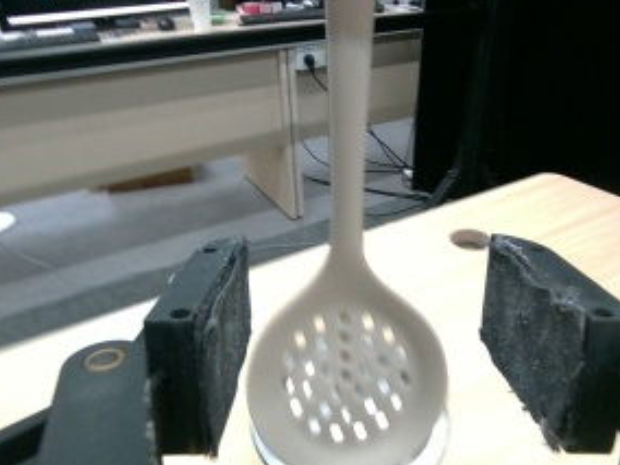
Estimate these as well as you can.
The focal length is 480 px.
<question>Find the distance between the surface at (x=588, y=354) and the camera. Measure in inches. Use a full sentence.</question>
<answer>In camera coordinates, the surface at (x=588, y=354) has a depth of 2.9 in.</answer>
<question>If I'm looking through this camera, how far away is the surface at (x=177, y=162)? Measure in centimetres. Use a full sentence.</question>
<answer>The camera is separated from the surface at (x=177, y=162) by 171.2 cm.</answer>
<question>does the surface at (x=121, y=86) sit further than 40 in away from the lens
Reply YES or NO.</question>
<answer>YES</answer>
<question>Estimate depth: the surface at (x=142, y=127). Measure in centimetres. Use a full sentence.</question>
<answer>The surface at (x=142, y=127) is at a depth of 160.5 cm.</answer>
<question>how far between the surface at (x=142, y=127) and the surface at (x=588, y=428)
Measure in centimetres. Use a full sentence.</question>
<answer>Taking depth into account, the surface at (x=142, y=127) and the surface at (x=588, y=428) are 168.6 cm apart.</answer>
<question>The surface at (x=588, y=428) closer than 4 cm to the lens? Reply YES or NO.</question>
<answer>NO</answer>
